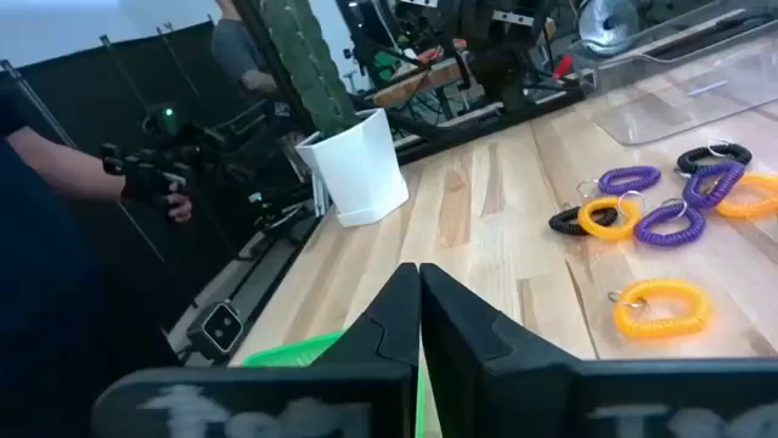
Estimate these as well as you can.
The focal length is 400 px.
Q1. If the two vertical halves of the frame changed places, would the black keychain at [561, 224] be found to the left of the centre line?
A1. Yes.

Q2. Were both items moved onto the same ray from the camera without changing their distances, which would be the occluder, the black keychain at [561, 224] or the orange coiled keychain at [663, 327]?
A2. The orange coiled keychain.

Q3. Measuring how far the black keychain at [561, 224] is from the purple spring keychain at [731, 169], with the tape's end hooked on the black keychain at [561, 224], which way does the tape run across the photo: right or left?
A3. Right.

